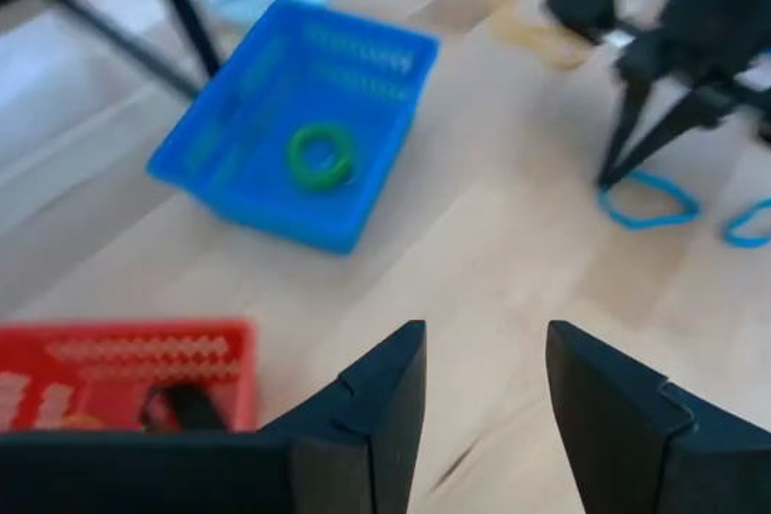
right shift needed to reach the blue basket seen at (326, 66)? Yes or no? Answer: No
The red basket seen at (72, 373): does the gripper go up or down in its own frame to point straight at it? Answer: Down
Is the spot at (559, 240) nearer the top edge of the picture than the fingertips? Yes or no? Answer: Yes
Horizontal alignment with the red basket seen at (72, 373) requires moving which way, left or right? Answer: Left
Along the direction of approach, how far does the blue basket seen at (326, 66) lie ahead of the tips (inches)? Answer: 10.2 inches
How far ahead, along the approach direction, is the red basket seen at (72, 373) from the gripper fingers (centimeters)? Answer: 9.3 centimeters
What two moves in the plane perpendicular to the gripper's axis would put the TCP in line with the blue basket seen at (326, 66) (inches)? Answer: Left 3.7 inches, up 2.9 inches
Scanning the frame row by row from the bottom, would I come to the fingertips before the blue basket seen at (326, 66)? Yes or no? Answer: Yes
